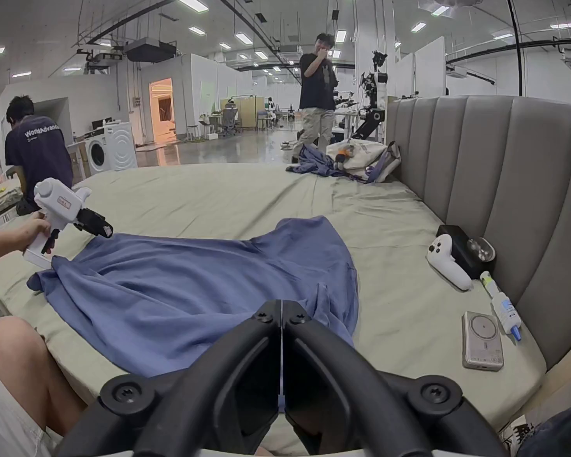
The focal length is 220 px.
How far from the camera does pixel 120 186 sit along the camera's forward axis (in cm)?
88.1

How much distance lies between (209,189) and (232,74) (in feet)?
24.765

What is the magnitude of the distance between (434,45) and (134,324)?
3.280 metres

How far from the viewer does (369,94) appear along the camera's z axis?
214.8cm

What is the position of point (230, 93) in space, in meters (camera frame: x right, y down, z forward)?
(-1.849, -4.523, 6.376)

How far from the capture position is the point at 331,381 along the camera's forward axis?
5.9 centimetres

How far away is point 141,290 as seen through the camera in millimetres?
322

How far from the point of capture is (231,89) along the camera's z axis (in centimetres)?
632.9

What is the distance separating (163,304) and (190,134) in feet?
23.954

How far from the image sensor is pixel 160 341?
238 mm

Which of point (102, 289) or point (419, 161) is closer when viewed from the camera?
point (102, 289)

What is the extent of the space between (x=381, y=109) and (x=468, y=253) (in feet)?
7.561

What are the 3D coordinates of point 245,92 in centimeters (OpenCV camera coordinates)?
(-134.0, -454.4, 639.9)

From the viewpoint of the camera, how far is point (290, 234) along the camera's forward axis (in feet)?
1.580

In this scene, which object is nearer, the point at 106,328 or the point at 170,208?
the point at 106,328

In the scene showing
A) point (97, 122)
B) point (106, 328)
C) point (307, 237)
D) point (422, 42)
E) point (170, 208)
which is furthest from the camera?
point (97, 122)

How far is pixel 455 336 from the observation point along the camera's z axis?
0.233 m

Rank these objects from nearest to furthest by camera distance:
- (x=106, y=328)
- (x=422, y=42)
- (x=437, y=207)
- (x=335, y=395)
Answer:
(x=335, y=395)
(x=106, y=328)
(x=437, y=207)
(x=422, y=42)

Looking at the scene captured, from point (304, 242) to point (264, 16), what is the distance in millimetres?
8391

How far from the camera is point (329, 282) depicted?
34.0 centimetres

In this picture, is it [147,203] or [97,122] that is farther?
[97,122]

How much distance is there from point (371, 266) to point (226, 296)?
0.856 feet

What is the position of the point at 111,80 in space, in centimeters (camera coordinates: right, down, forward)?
(-579.7, -477.7, 468.5)
